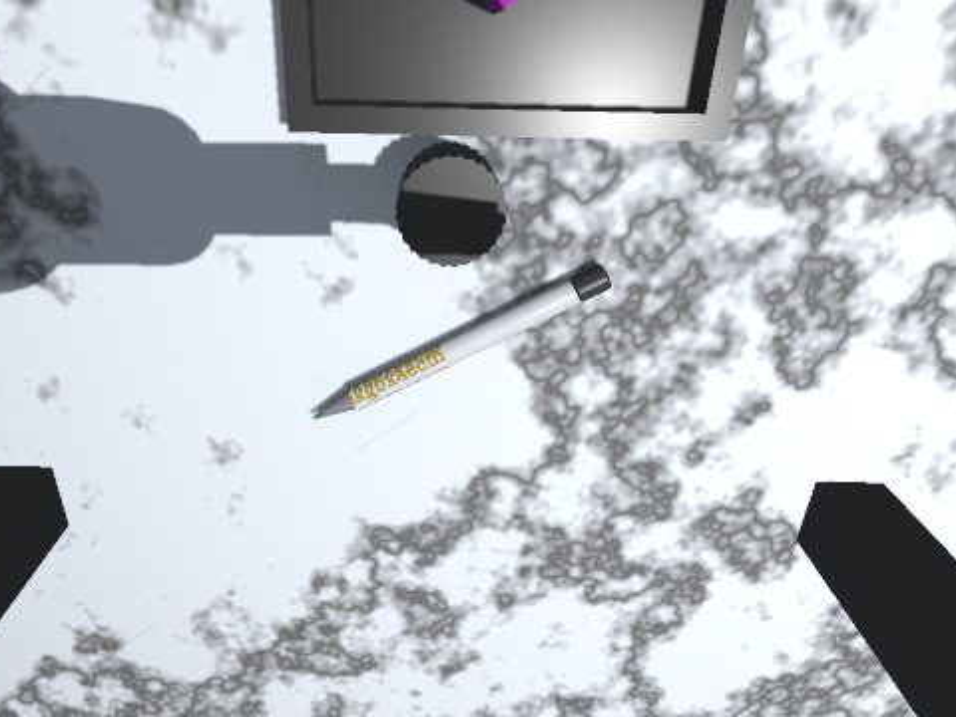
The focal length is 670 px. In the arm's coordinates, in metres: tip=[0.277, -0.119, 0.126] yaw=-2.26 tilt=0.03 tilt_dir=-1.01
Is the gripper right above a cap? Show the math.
Cap: pixel (451, 206)
Spot straight below the gripper: (429, 255)
Offset right in the picture ≈ 0.006 m
Offset up in the picture ≈ 0.014 m
Picture right, in the arm's axes = (cos(yaw), sin(yaw)) = (cos(-2.26), sin(-2.26)) = (-0.636, -0.772)
Picture up, in the arm's axes = (-sin(yaw), cos(yaw)) = (0.772, -0.636)
Move = offset right × picture right + offset up × picture up = 0.006 × (-0.636, -0.772) + 0.014 × (0.772, -0.636) = (0.007, -0.014) m
Target = tip + move = (0.277, -0.119) + (0.007, -0.014) = (0.284, -0.133) m
Length of the move = √(0.007² + (-0.014)²) = 0.016 m
Lined up (within 0.02 m)? 0.016 < 0.02, so yes
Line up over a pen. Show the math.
Pen: pixel (473, 341)
Spot straight below the gripper: (429, 255)
Offset right in the picture ≈ 0.016 m
Offset up in the picture ≈ -0.037 m
Picture right, in the arm's axes = (cos(yaw), sin(yaw)) = (cos(-2.26), sin(-2.26)) = (-0.636, -0.772)
Picture up, in the arm's axes = (-sin(yaw), cos(yaw)) = (0.772, -0.636)
Move = offset right × picture right + offset up × picture up = 0.016 × (-0.636, -0.772) + (-0.037) × (0.772, -0.636) = (-0.039, 0.011) m
Target = tip + move = (0.277, -0.119) + (-0.039, 0.011) = (0.238, -0.108) m
Length of the move = √((-0.039)² + 0.011²) = 0.041 m
Already lined up (within 0.02 m)? 0.041 ≥ 0.02, so no
